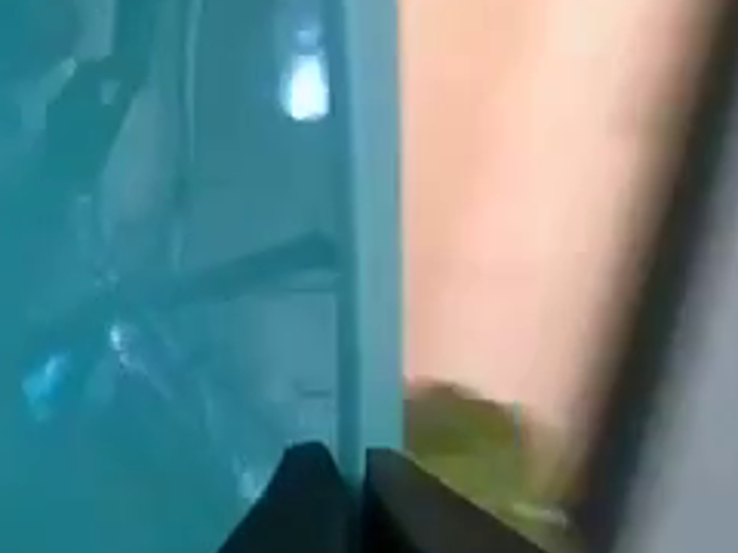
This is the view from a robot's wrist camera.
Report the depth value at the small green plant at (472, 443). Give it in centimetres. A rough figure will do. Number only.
24
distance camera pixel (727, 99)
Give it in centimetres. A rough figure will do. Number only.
38
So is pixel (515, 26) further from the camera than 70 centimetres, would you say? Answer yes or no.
no
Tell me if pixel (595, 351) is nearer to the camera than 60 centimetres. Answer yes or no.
yes
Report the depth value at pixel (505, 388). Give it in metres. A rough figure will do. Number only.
0.34
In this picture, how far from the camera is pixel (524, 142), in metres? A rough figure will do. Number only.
0.35
